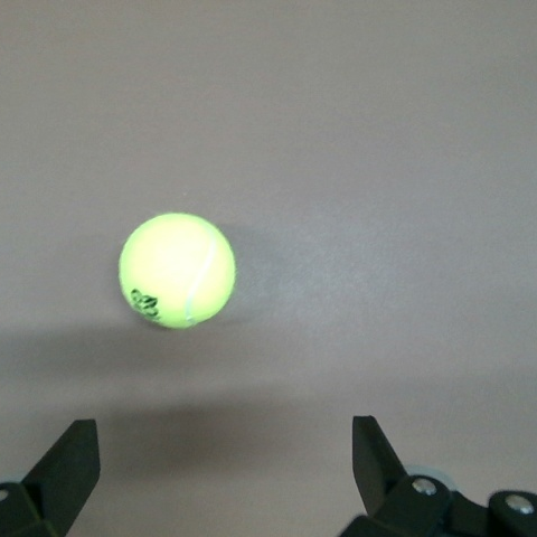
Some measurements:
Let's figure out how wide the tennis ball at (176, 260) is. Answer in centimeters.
6.4
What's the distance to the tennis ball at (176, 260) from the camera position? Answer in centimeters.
23.2
